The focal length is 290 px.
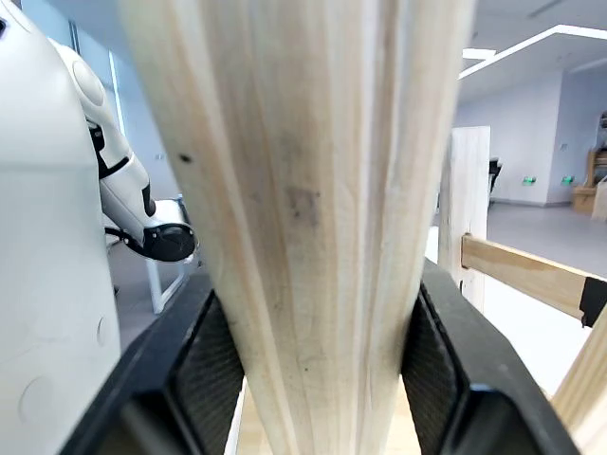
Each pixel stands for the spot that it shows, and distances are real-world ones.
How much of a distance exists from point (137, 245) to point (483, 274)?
420 mm

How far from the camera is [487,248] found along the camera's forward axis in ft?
0.835

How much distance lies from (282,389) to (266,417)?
0.022 m

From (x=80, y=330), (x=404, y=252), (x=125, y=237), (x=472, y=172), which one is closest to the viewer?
(x=404, y=252)

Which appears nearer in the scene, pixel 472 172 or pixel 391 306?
pixel 391 306

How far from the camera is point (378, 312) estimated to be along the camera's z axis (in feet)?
0.203

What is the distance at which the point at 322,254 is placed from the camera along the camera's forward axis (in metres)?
0.054

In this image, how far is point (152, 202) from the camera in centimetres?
38.3

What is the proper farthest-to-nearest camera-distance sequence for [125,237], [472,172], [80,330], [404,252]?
[125,237], [472,172], [80,330], [404,252]

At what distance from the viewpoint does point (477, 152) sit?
0.265m

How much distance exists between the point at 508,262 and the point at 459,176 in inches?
3.37

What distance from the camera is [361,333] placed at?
64mm

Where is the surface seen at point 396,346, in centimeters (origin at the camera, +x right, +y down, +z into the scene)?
(2.0, 2.6, 7.0)

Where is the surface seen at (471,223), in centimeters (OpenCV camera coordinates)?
(15.0, -1.7, 27.7)

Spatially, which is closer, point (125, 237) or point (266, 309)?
point (266, 309)

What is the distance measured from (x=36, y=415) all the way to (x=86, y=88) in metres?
0.280

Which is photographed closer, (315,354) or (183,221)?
(315,354)

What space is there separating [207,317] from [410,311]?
4.4 cm

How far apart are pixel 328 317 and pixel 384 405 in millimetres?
43

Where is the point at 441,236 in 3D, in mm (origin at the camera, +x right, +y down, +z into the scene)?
(127, -5, 289)

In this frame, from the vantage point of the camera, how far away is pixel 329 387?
73 millimetres

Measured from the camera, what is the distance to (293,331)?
6.3 centimetres

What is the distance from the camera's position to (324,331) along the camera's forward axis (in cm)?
6.3
